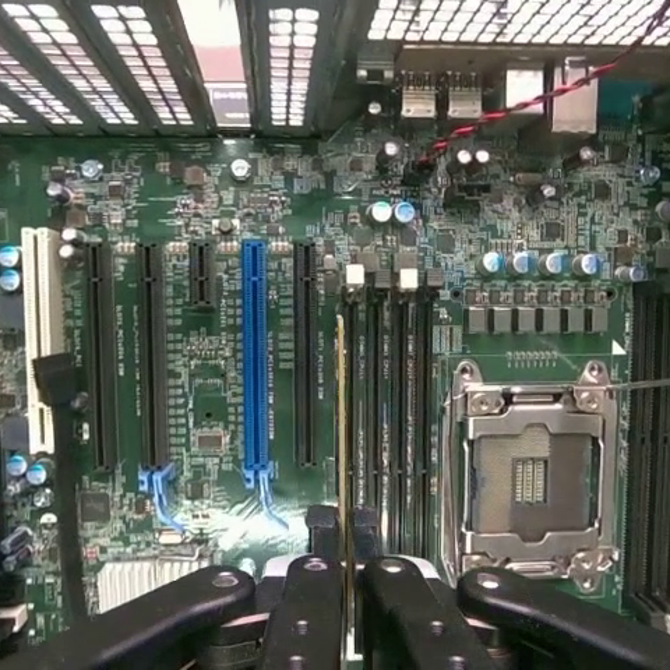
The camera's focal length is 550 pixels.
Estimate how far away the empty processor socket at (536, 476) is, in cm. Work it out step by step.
True span ≈ 7.6 cm
Edge pixels: (442, 475), (615, 477)
Span in pixels = √((615 - 442)² + (477 - 475)²) = 173 px
Depth = focal length · true span / span in pixels = 550 · 7.6 / 173 = 24.2 cm
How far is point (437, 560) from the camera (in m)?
0.234
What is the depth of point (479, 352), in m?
0.230
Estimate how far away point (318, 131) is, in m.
0.217
